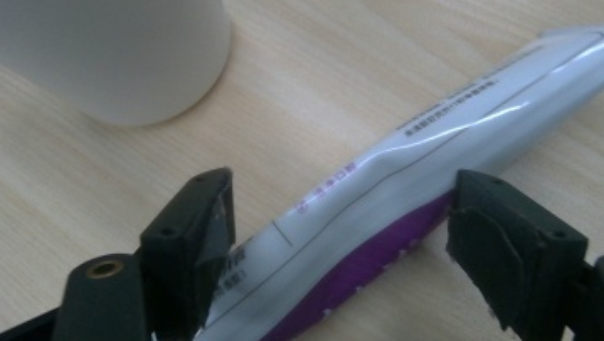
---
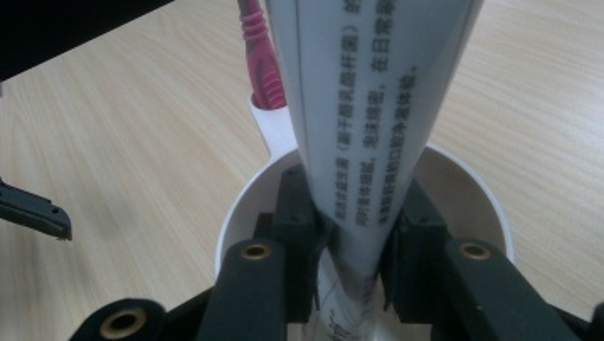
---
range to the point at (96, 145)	0.306 m
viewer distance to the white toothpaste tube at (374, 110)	0.052 m
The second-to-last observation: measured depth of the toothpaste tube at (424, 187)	0.101 m
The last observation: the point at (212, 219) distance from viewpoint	0.233 m
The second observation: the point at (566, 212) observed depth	0.192 m
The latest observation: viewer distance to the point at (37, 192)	0.281 m
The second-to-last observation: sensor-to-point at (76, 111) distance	0.151 m
